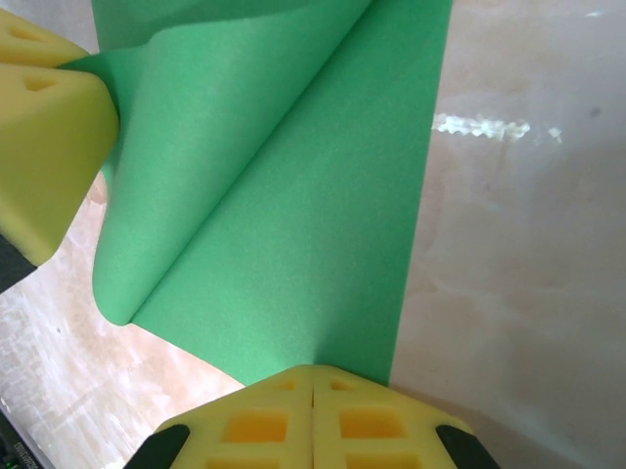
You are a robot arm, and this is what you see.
Question: what's the real distance the spot at (229, 221) to the spot at (116, 346)
I need it in centimetres. Tell me briefly.
Answer: Best guess: 10.8 centimetres.

Question: Can you tell how far the spot at (335, 413) is from the camera, in centimetres? Answer in a sentence.
Answer: I'd say 6.8 centimetres.

Question: Is the spot at (43, 411) at less than 15 centimetres from the camera? Reply YES or NO.
Answer: NO

Question: Which is closest to the camera between the spot at (118, 193) and the spot at (28, 442)? Answer in a sentence.
Answer: The spot at (118, 193) is nearer the lens.

Question: Please compare the spot at (116, 346) and the spot at (175, 154) and say which is nearer to the camera. Answer in a sentence.
Answer: The closer one is the spot at (175, 154).

Question: Estimate, in the real 3D scene, the distance from the spot at (28, 442) to the spot at (175, 154). I need it in centimetres. Answer in a sentence.
Answer: That's roughly 41.9 centimetres.

Question: Checking: how far is the spot at (229, 221) from my camera right now, in centimetres? Tell me briefly.
Answer: 9.2 centimetres, roughly.

